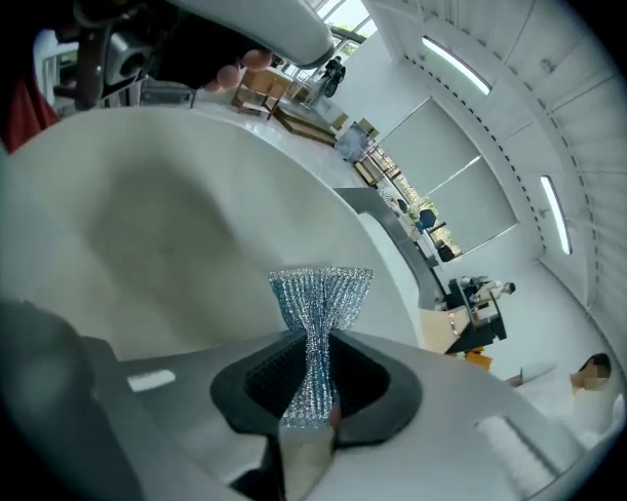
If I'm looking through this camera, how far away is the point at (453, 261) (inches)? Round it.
118 inches.
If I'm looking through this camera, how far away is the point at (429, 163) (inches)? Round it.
109 inches.
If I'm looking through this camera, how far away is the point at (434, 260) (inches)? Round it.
124 inches.
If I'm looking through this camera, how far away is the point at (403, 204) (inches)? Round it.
123 inches.
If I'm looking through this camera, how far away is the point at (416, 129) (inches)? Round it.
103 inches.
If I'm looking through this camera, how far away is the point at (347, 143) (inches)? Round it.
121 inches.
